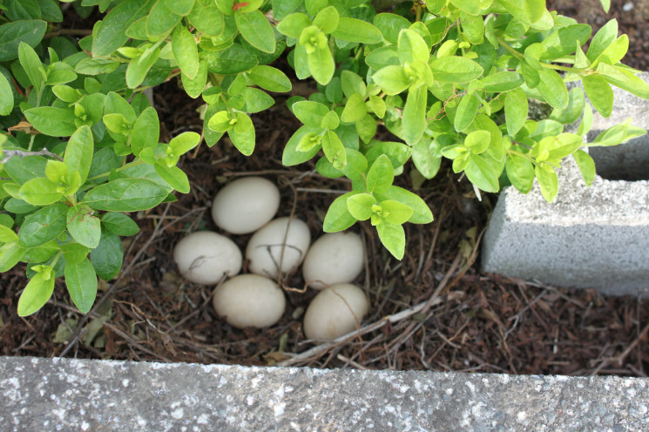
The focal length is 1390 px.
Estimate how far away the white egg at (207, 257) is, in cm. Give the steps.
Opposite edges: (172, 257), (242, 257)
True span ≈ 5.9 cm
Apparent span = 242 − 172 = 70 px
Distance from the camera = focal length × true span / apparent span = 1390 × 5.9 / 70 = 117.2 cm
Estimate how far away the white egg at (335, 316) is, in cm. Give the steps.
Opposite edges: (305, 311), (368, 311)
True span ≈ 5.2 cm
Apparent span = 368 − 305 = 63 px
Distance from the camera = focal length × true span / apparent span = 1390 × 5.2 / 63 = 114.7 cm
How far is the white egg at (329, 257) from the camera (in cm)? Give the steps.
Opposite edges: (303, 260), (364, 260)
True span ≈ 5.2 cm
Apparent span = 364 − 303 = 61 px
Distance from the camera = focal length × true span / apparent span = 1390 × 5.2 / 61 = 118.5 cm
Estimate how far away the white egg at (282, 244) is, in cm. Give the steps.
Opposite edges: (246, 247), (309, 247)
True span ≈ 5.4 cm
Apparent span = 309 − 246 = 63 px
Distance from the camera = focal length × true span / apparent span = 1390 × 5.4 / 63 = 119.1 cm
